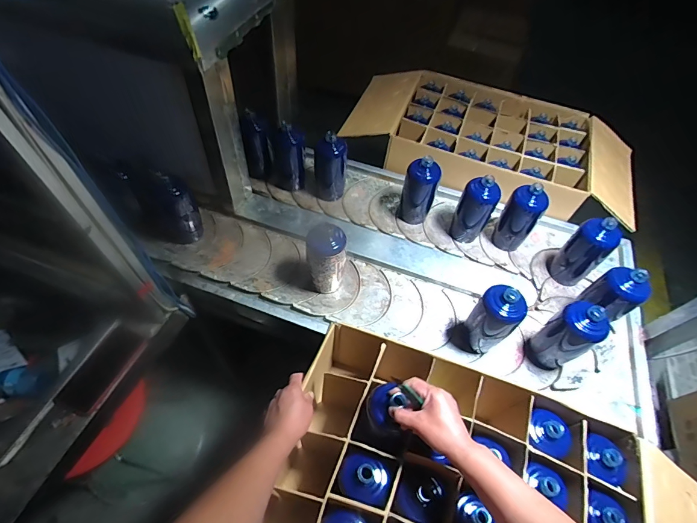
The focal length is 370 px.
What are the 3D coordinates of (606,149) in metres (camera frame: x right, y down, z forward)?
(0.799, -0.348, 1.148)

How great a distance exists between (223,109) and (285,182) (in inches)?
11.35

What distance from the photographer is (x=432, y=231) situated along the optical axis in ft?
3.23

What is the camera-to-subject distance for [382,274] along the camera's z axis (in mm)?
884

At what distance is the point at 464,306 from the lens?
2.788 feet

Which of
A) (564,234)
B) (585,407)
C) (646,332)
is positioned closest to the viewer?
(585,407)

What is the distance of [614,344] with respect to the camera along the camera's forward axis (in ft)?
2.68

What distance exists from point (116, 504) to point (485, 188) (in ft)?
4.62

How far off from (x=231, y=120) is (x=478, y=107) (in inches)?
32.50

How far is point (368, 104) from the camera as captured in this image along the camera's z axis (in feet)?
3.77

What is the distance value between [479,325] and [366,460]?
0.37m

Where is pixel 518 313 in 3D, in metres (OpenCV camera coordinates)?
(0.311, 0.094, 0.676)

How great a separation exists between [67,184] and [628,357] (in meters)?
1.07

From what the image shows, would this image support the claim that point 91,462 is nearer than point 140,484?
Yes

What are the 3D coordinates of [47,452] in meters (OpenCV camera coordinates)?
(-0.521, 0.331, 0.644)

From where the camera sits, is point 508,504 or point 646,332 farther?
point 646,332

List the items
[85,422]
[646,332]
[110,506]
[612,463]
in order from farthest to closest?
[110,506], [646,332], [85,422], [612,463]

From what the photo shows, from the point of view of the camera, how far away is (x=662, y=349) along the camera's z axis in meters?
0.82

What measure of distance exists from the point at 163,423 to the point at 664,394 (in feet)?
5.88

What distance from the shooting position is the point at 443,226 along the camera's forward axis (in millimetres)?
999

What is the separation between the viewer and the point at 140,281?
0.68m

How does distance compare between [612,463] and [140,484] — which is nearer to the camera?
[612,463]

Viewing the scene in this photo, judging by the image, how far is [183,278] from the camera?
824mm
